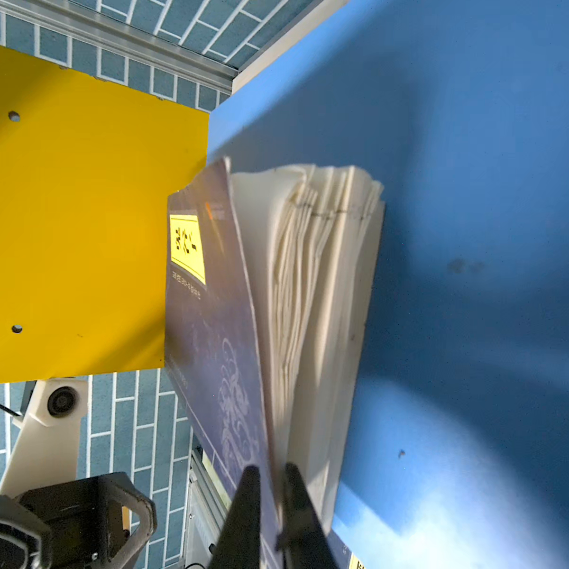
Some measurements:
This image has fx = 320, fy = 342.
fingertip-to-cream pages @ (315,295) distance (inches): 2.1
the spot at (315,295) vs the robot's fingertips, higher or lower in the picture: higher
